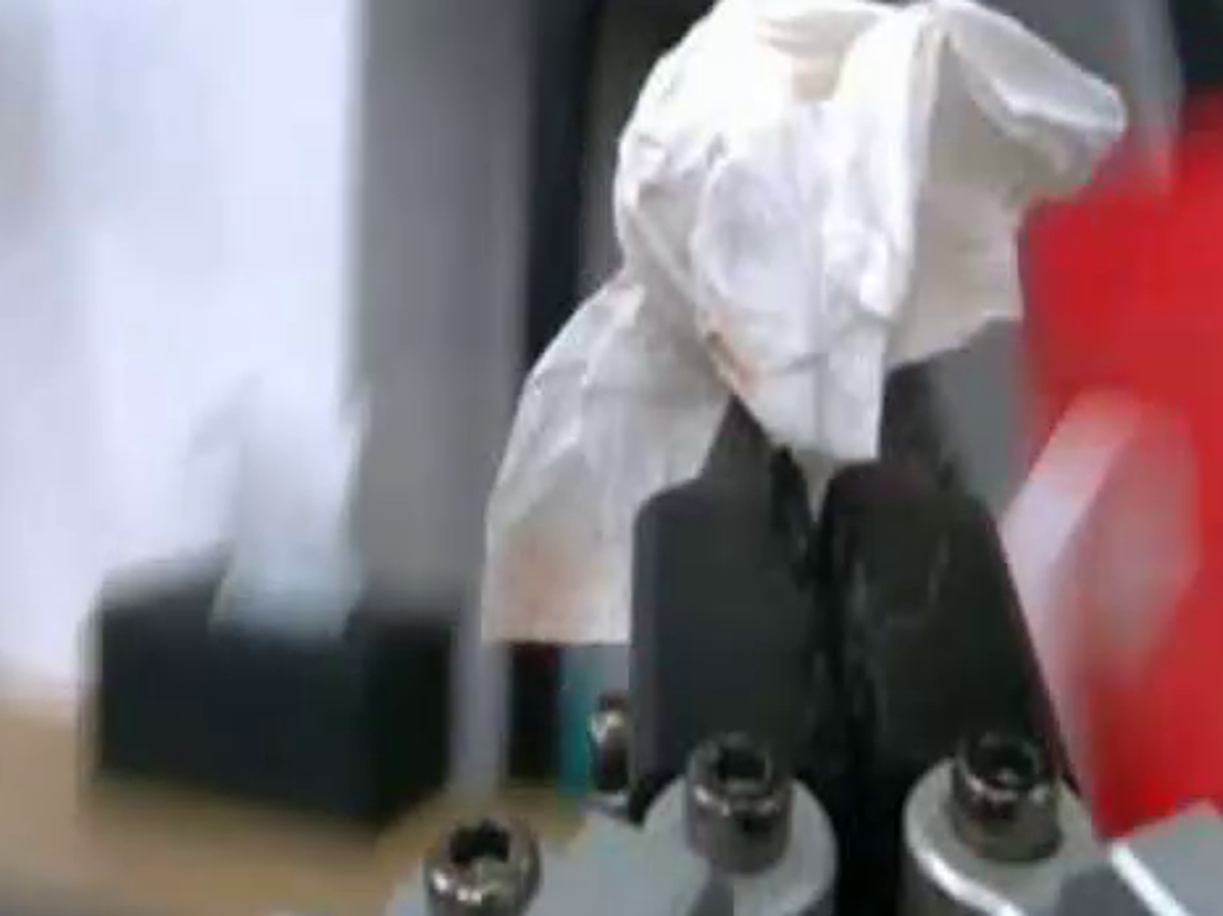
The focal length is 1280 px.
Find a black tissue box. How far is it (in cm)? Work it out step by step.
Pixel: (280, 717)
Edges: (94, 660), (448, 724)
Apparent size = sqrt((448 - 94)^2 + (724 - 660)^2) = 360 px
Actual size: about 22.0 cm
Depth = focal length * actual size / apparent size = 1280 * 22.0 / 360 = 78.2 cm
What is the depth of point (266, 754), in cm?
76.2
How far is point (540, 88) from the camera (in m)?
0.928
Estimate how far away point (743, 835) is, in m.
0.093
